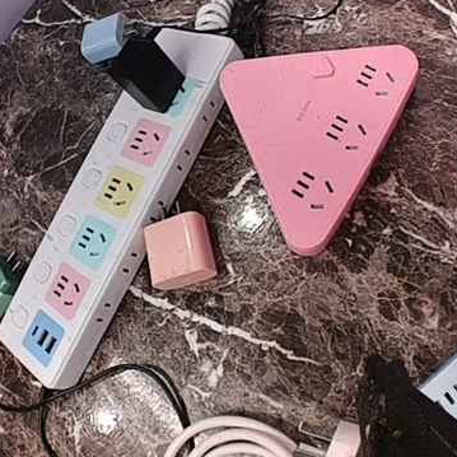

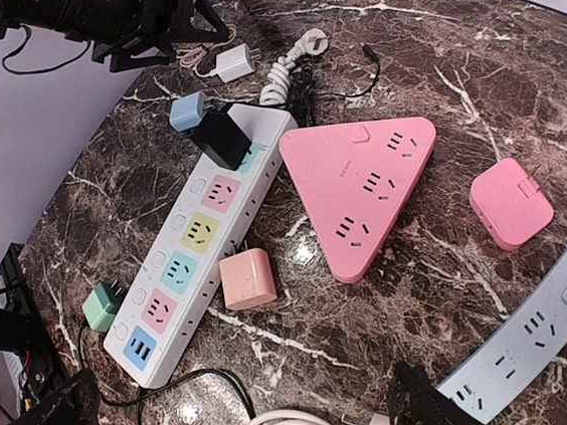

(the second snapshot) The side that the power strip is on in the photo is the left.
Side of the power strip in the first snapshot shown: left.
